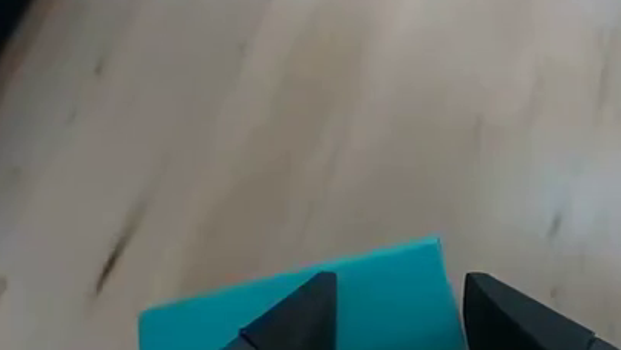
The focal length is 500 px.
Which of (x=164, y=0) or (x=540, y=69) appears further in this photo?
(x=164, y=0)

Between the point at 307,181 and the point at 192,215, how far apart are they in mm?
33

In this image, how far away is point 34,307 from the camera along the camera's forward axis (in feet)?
0.47

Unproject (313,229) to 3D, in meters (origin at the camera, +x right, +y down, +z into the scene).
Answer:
(0.001, 0.014, 0.125)

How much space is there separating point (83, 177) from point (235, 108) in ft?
0.17

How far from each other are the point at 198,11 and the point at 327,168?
0.07m

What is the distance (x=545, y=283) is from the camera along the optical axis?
0.10m

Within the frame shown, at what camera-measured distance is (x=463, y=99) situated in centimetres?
12.5

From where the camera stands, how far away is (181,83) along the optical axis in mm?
155

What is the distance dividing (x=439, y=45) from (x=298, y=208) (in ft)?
0.19

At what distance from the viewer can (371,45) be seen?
0.14m

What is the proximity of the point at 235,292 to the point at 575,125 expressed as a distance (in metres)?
0.09

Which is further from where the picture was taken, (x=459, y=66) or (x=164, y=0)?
(x=164, y=0)

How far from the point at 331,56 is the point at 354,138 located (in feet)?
0.09

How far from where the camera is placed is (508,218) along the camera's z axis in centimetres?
11.1

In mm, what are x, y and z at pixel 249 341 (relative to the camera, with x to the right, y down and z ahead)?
(-9, 24, 71)

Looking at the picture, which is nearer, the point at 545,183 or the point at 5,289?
the point at 545,183

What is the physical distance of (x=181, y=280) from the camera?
131mm

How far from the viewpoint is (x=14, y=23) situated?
188 millimetres

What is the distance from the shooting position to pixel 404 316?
0.10 m

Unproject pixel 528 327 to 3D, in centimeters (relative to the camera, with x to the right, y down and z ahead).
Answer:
(3.4, 2.4, 7.4)
